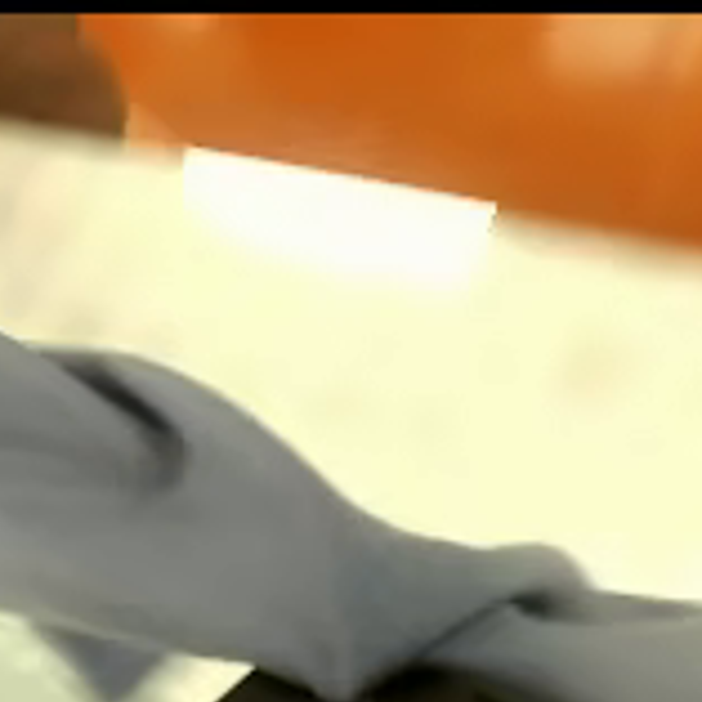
nearer of point x=87, y=319 and point x=641, y=319: point x=641, y=319
real distance point x=310, y=382 to point x=641, y=319 (mm): 216
est. distance point x=498, y=359 to point x=556, y=520 (mm): 116
lens-to-point x=556, y=239 distance (mm): 691
point x=498, y=359 distance from viewpoint (mm): 664
point x=310, y=382 observed depth (mm): 690
